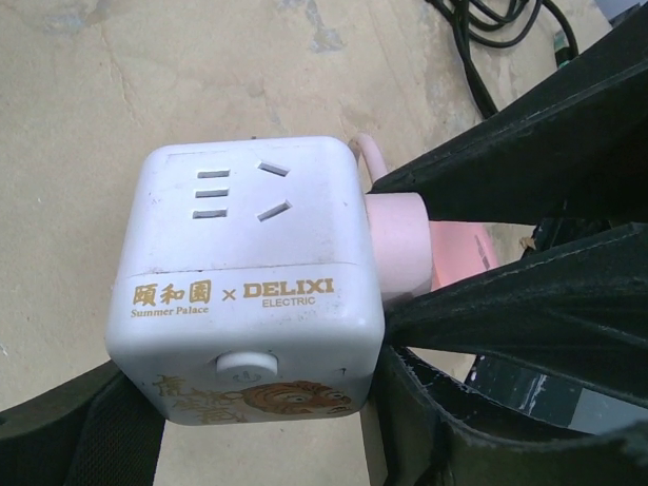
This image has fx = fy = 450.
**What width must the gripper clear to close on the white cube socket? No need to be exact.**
Somewhere near 5 centimetres.

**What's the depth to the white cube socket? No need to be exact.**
Approximately 8 centimetres.

